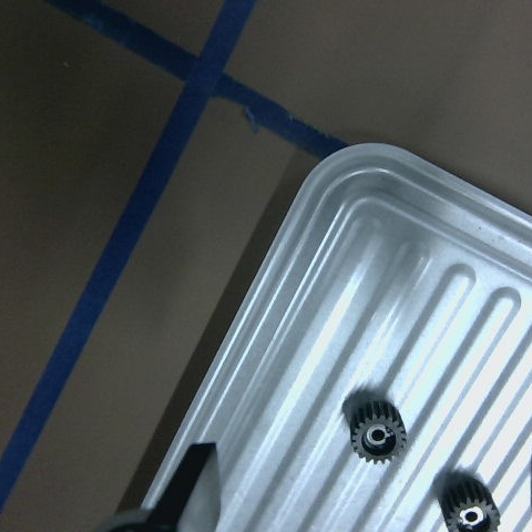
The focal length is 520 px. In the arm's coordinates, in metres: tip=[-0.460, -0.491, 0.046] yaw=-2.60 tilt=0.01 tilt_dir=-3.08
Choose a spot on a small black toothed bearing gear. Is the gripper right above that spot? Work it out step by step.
Small black toothed bearing gear: at (379, 437)
Going straight down, the gripper lands at: (362, 397)
Offset right in the picture ≈ 0.006 m
Offset up in the picture ≈ -0.015 m
Picture right, in the arm's axes = (cos(yaw), sin(yaw)) = (cos(-2.60), sin(-2.60)) = (-0.857, -0.516)
Picture up, in the arm's axes = (-sin(yaw), cos(yaw)) = (0.516, -0.857)
Move = offset right × picture right + offset up × picture up = 0.006 × (-0.857, -0.516) + (-0.015) × (0.516, -0.857) = (-0.013, 0.010) m
Target = tip + move = (-0.460, -0.491) + (-0.013, 0.010) = (-0.473, -0.481) m
Distance to move = √((-0.013)² + 0.010²) = 0.016 m
Lined up (within 0.02 m)? 0.016 < 0.02, so yes
